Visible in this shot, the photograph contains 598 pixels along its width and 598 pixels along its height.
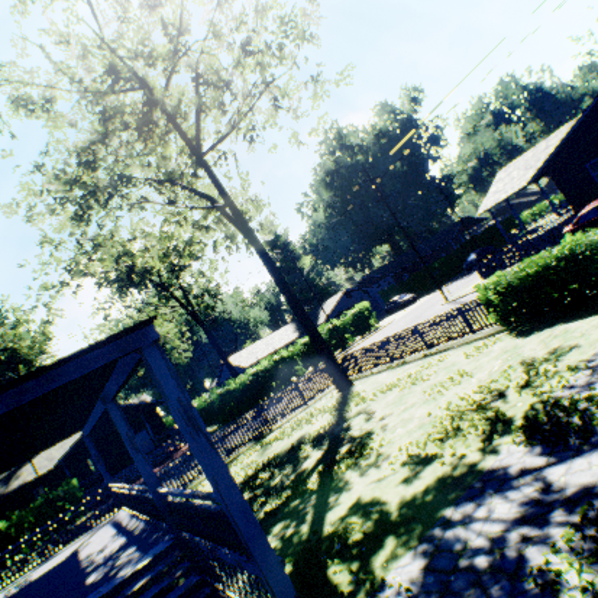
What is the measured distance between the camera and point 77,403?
9679mm

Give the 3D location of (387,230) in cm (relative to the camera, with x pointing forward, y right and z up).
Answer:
(7863, 1457, 1141)

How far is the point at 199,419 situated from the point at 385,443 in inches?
279

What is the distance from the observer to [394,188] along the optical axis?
3165 inches

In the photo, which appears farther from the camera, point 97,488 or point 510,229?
point 510,229

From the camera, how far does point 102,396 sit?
34.6ft

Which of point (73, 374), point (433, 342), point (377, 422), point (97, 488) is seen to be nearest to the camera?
point (73, 374)

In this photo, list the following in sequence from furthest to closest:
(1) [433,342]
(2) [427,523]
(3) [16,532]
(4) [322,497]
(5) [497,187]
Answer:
1. (5) [497,187]
2. (3) [16,532]
3. (1) [433,342]
4. (4) [322,497]
5. (2) [427,523]

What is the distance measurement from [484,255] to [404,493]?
163 feet

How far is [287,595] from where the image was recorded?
216 inches

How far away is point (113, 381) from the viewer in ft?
28.5

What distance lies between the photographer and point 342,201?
261 ft

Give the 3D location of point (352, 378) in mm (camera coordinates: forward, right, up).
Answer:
(24734, 2765, -4212)

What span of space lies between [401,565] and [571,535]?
219 centimetres

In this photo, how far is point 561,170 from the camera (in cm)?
3082

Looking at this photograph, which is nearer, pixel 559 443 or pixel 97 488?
pixel 559 443

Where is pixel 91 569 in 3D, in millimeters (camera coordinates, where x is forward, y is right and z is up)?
(10999, -5058, -6587)

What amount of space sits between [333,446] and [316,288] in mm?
66051

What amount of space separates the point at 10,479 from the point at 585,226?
4891cm

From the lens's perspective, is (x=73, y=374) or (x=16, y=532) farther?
(x=16, y=532)

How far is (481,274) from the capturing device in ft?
115

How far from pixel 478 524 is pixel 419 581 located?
1.12 m

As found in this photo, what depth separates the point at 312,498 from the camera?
10660mm
